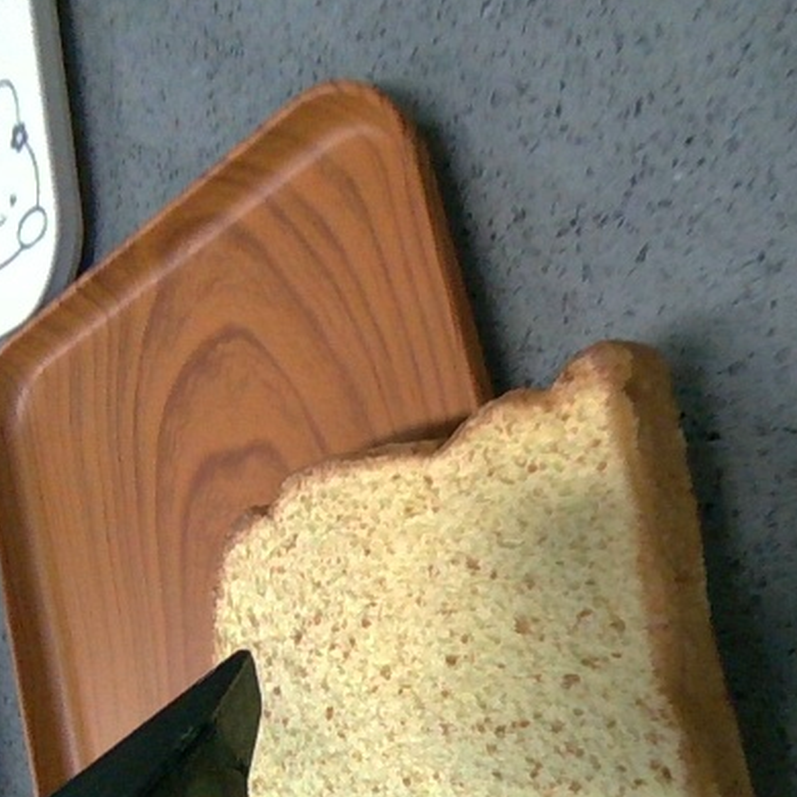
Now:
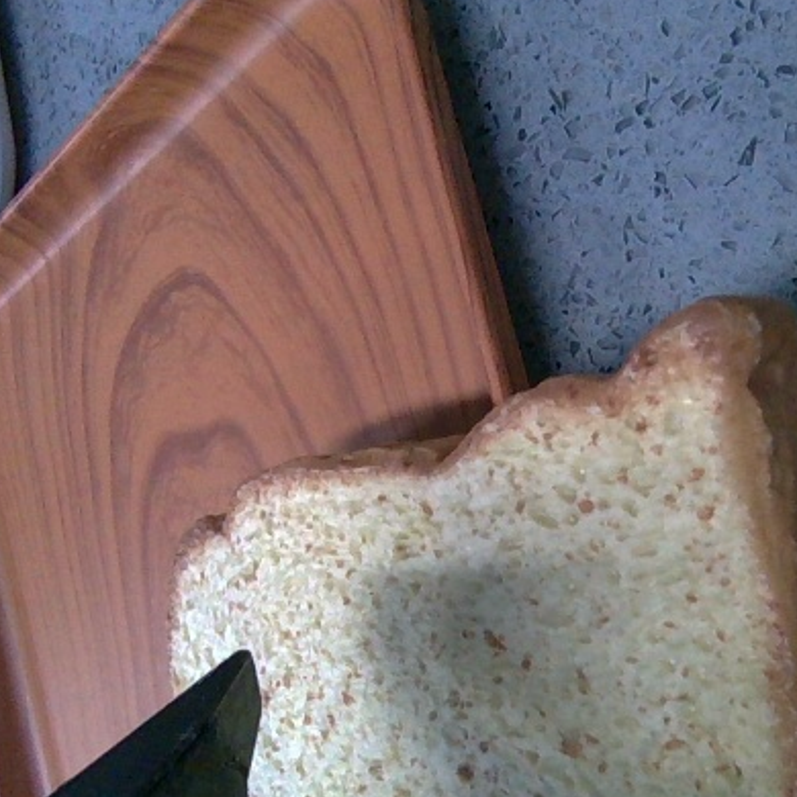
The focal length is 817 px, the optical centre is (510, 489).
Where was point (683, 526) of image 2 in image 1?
[588, 474]
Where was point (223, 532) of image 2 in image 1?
[269, 515]
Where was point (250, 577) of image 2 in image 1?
[290, 546]
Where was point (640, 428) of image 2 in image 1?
[564, 417]
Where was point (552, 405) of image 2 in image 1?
[512, 406]
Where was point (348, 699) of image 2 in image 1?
[366, 623]
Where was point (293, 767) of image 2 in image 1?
[318, 685]
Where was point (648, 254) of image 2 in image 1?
[578, 319]
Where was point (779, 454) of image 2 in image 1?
[643, 430]
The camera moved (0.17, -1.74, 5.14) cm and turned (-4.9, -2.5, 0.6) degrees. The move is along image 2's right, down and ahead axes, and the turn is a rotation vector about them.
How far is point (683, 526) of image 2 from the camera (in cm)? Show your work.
Same point in image 1: (588, 474)
Lens distortion: small
Corrected for the turn = (588, 474) rotated by (4.9, 2.5, -0.6) degrees = (624, 403)
Shift in y = 403 - 526 = -123 px
Pixels from centre = 403 - 489 = -86 px
Depth = (focal length * move down - pixels from centre * move ahead) / shift = (817 * (-1.74) - (-86) * 5.14) / (-123) = (-1421.58 - (-442.04)) / (-123) = -979.54 / (-123) = 8.0 cm
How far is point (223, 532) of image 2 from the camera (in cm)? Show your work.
Same point in image 1: (269, 515)
Lens distortion: small
Corrected for the turn = (269, 515) rotated by (4.9, 2.5, -0.6) degrees = (307, 447)
Shift in y = 447 - 532 = -85 px
Pixels from centre = 447 - 489 = -42 px
Depth = (focal length * move down - pixels from centre * move ahead) / shift = (817 * (-1.74) - (-42) * 5.14) / (-85) = (-1421.58 - (-215.88)) / (-85) = -1205.7 / (-85) = 14.2 cm
